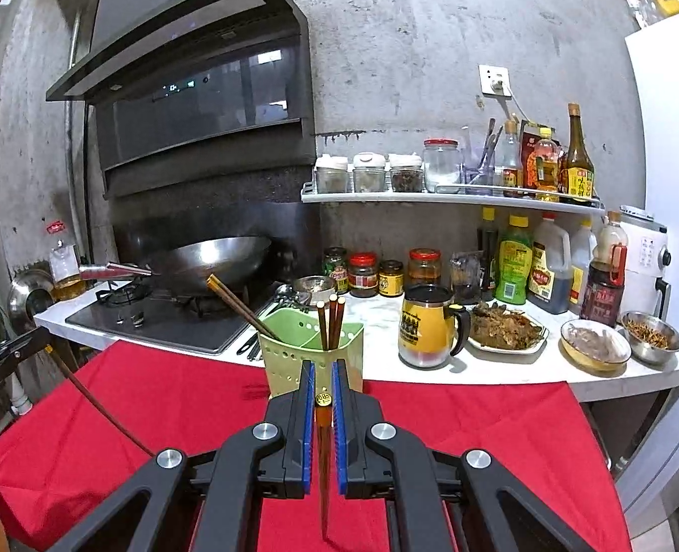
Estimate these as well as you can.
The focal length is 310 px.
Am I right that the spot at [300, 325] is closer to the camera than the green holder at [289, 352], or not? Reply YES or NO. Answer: NO
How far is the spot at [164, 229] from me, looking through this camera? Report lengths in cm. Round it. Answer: Roughly 101 cm.
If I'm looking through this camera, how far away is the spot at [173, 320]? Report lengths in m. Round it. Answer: The camera is 0.73 m from the spot at [173, 320].
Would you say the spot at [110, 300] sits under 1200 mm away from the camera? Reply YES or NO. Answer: YES
